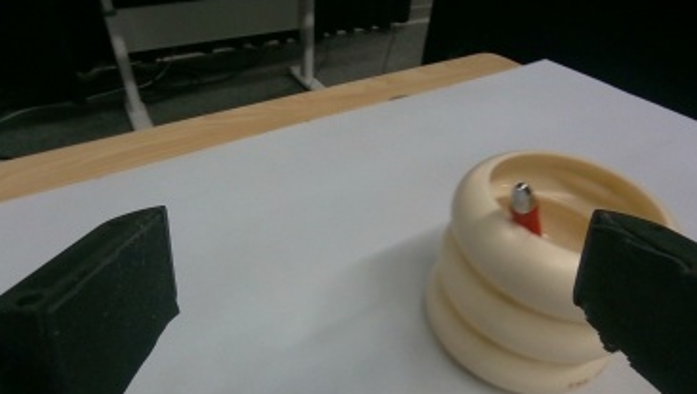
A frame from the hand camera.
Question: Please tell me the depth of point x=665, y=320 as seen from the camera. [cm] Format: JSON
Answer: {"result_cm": 6.9}

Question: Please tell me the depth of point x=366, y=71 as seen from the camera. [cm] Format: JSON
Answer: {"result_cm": 203.1}

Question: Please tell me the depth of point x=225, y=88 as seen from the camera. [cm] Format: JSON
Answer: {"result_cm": 181.1}

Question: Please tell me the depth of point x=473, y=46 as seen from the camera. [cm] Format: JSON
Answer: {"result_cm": 136.5}

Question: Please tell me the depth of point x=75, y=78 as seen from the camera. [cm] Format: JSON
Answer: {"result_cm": 142.0}

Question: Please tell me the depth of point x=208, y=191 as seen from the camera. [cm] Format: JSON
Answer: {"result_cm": 33.7}

